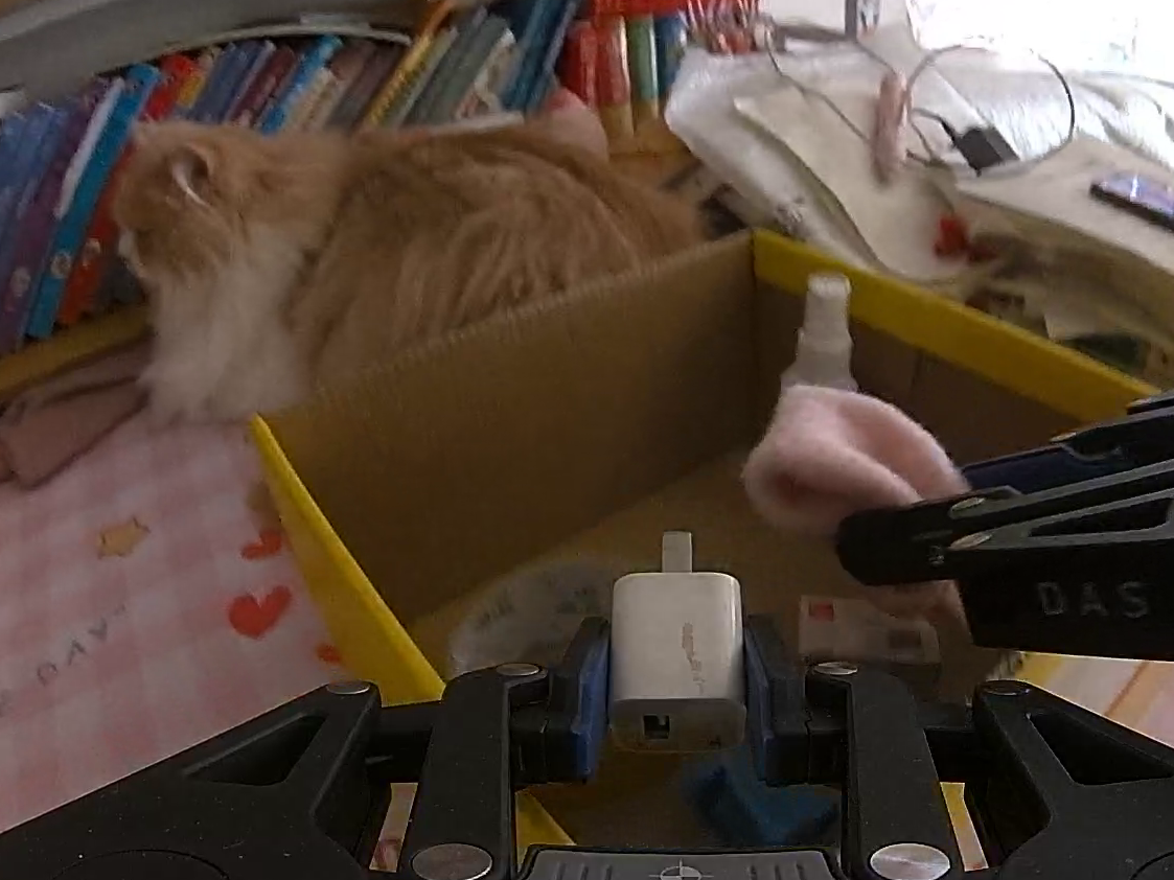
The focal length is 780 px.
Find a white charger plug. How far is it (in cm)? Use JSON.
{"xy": [677, 623], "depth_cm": 13.1}
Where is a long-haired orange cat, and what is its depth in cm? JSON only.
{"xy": [289, 260], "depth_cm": 41.9}
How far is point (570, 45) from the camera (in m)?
0.664
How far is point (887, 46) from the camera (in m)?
0.699
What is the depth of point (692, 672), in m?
0.124
